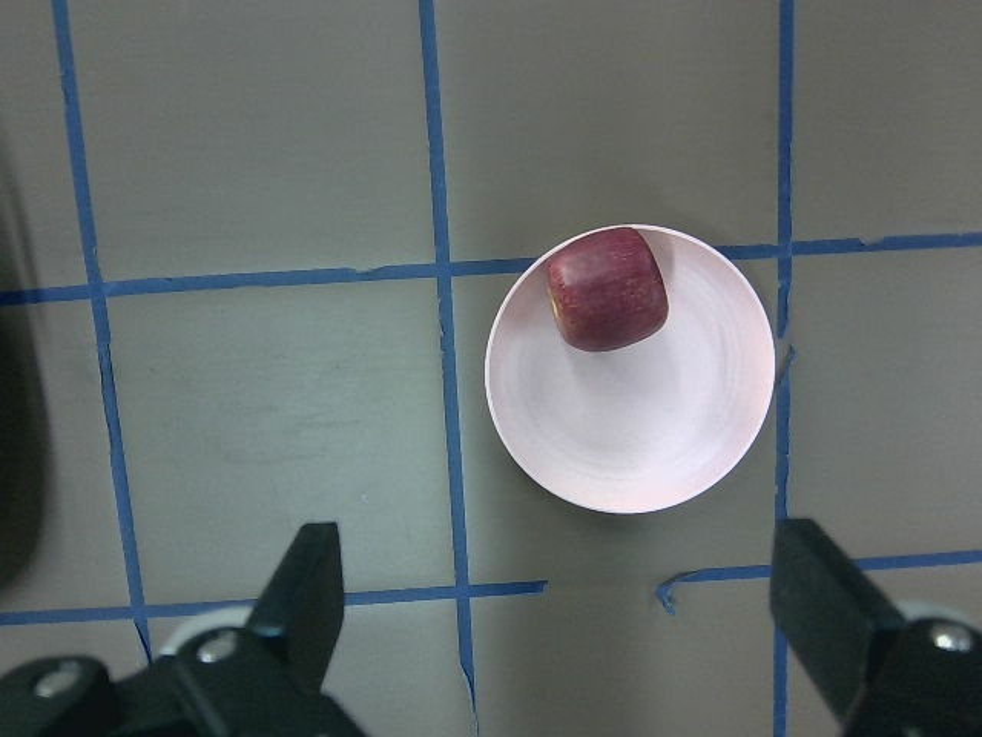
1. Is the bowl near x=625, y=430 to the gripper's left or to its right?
Right
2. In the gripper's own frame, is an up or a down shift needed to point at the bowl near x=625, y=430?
Down
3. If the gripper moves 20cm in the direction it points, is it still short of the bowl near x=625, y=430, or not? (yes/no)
Yes
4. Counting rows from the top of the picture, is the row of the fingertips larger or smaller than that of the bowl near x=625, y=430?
Larger
